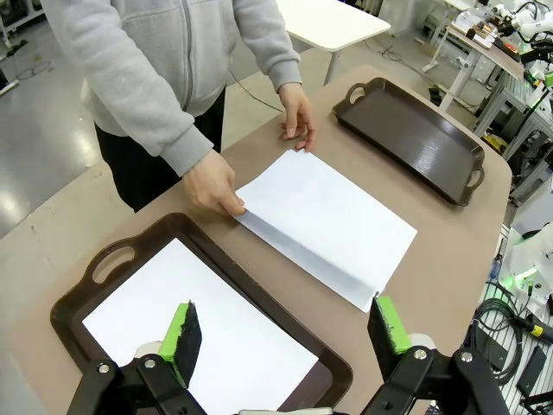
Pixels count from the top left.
From where this photo was taken, how far away is the surface at [6, 185], in meters? Roughly is fine. -> 1.42 metres.
Which sits further from the lens, the surface at [301, 384] or the surface at [370, 79]? -> the surface at [370, 79]
How far would I have to move to get from the surface at [370, 79] to the surface at [351, 280] in a straight line, in meters? Roughly is fine. -> It's about 0.66 metres.
